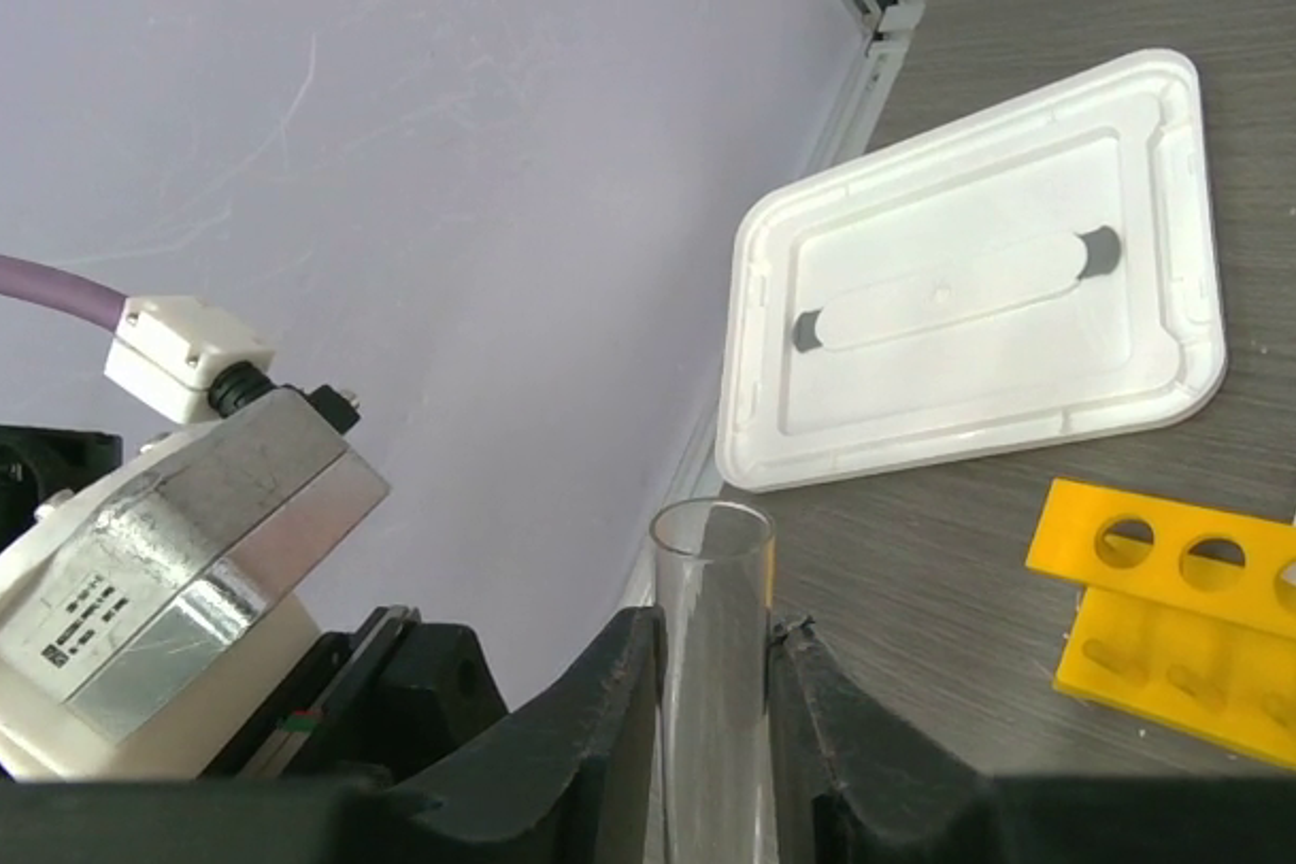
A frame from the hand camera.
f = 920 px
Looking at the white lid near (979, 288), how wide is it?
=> Something like 291 mm.
